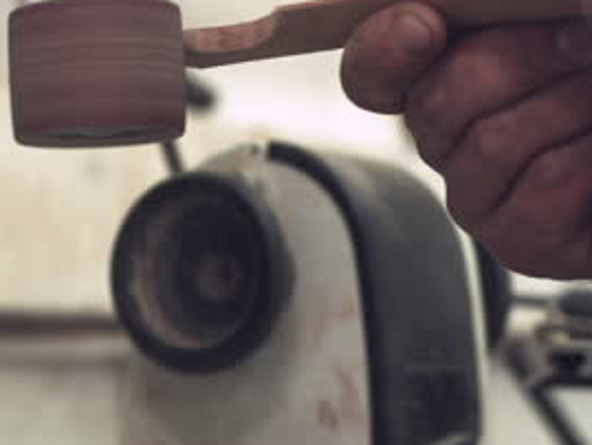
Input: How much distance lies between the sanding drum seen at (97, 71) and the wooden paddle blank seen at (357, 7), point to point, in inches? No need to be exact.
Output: Around 4 in.
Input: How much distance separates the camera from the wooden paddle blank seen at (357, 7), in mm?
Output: The depth is 776 mm.
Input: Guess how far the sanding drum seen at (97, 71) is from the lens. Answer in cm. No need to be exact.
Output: 77 cm, roughly.
